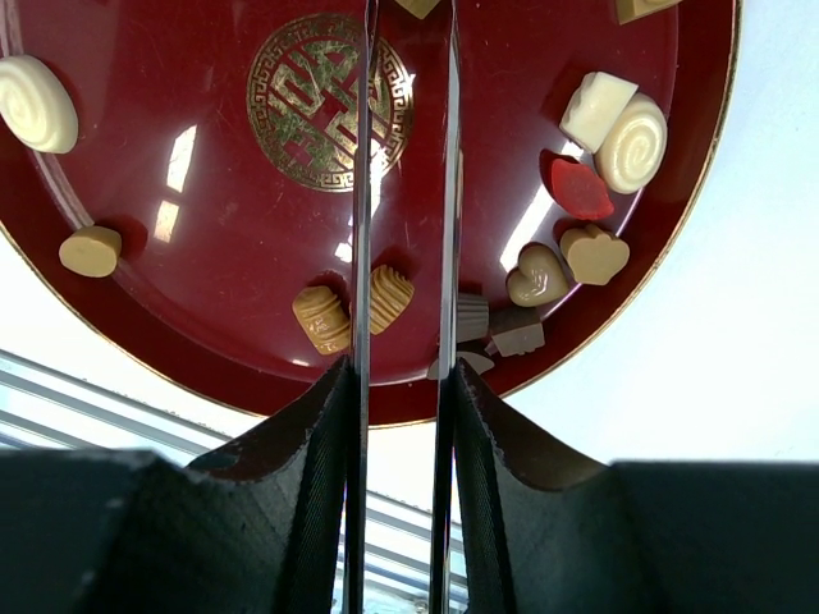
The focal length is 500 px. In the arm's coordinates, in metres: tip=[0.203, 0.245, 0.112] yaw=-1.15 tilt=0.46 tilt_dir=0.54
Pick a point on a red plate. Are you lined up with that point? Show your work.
Red plate: pixel (228, 211)
Going straight down, the gripper lands at: (417, 263)
Gap right in the picture ≈ -0.087 m
Gap up in the picture ≈ 0.023 m
Picture right, in the arm's axes = (cos(yaw), sin(yaw)) = (cos(-1.15), sin(-1.15)) = (0.408, -0.913)
Picture up, in the arm's axes = (-sin(yaw), cos(yaw)) = (0.913, 0.408)
Move = gap right × picture right + gap up × picture up = -0.087 × (0.408, -0.913) + 0.023 × (0.913, 0.408) = (-0.014, 0.089) m
Goal = tip + move = (0.203, 0.245) + (-0.014, 0.089) = (0.189, 0.334) m
Length of the move = √((-0.014)² + 0.089²) = 0.090 m
Lined up (within 0.02 m)? 0.090 ≥ 0.02, so no
